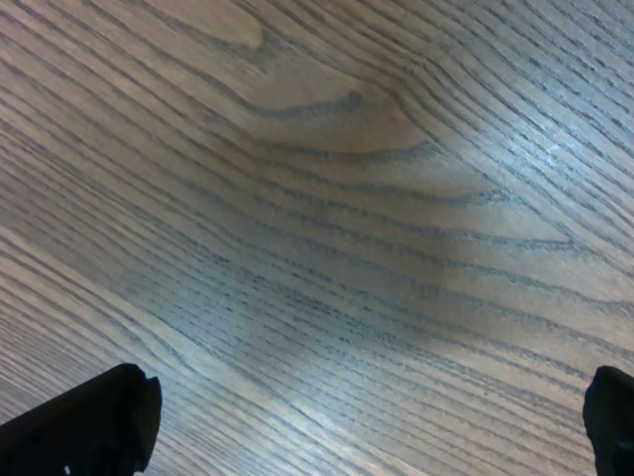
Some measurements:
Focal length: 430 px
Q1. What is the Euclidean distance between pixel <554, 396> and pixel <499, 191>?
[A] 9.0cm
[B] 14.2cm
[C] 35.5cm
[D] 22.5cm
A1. [A] 9.0cm

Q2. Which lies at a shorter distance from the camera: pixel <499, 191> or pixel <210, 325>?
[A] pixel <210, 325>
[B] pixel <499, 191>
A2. [B] pixel <499, 191>

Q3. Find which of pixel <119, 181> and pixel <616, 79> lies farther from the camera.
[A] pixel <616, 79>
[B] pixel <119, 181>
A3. [B] pixel <119, 181>

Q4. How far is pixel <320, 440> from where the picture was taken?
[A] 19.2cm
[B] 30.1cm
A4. [A] 19.2cm

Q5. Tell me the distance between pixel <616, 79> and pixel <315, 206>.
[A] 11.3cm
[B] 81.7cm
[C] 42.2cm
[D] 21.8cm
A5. [A] 11.3cm

